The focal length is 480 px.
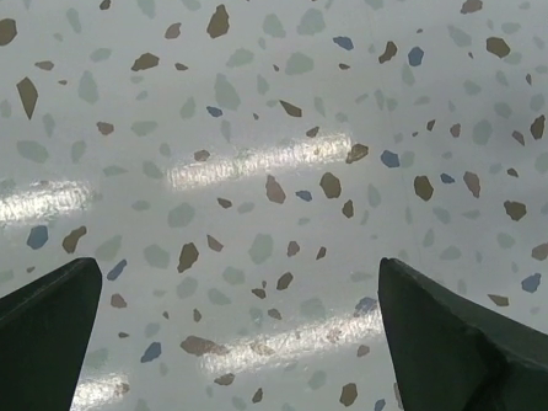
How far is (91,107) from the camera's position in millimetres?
310

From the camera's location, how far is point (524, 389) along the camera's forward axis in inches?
2.79

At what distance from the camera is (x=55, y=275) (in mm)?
125

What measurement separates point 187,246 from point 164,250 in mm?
15

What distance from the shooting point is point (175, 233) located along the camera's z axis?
318 millimetres

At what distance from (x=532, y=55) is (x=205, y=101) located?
0.26m

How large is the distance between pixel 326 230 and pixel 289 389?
0.11 m

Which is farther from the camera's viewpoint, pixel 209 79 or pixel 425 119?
pixel 425 119

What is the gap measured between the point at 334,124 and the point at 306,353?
0.16 meters

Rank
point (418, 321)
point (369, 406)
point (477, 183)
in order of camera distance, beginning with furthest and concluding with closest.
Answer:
1. point (477, 183)
2. point (369, 406)
3. point (418, 321)

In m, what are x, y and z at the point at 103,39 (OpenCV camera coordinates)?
(-0.114, -0.111, 0.313)

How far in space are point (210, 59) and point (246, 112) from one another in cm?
4.4

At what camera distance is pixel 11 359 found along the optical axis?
0.313ft

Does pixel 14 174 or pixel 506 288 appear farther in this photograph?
pixel 506 288

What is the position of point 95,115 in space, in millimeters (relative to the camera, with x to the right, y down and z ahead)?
(-118, -60, 310)

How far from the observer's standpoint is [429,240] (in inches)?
13.91

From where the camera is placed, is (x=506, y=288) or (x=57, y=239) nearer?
(x=57, y=239)

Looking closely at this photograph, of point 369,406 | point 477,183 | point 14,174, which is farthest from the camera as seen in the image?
point 477,183

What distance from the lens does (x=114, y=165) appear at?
0.31 metres

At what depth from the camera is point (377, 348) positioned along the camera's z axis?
13.46 inches

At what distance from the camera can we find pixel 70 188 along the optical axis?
0.30 meters

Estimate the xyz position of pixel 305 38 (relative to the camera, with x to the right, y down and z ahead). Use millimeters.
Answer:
(22, -120, 341)
